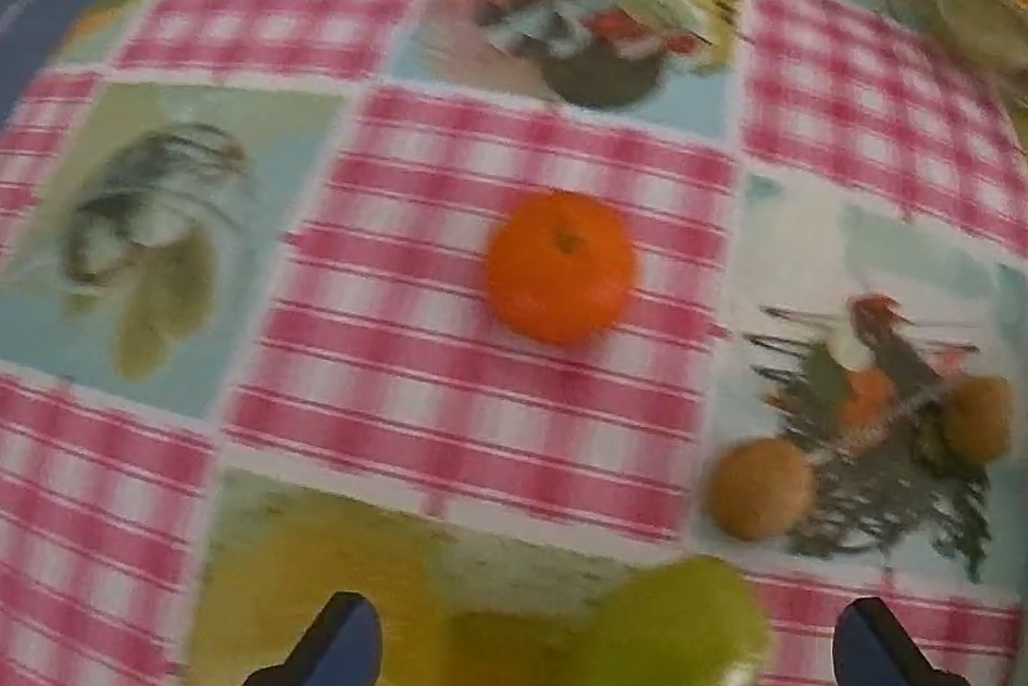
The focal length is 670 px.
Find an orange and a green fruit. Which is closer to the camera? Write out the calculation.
Orange: pixel (558, 276), depth: about 15.2 cm
Green fruit: pixel (678, 645), depth: about 12.7 cm
Depths: 12.7 < 15.2
Closer: green fruit
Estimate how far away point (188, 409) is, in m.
0.156
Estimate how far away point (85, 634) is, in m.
0.133
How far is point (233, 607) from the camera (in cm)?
14.4
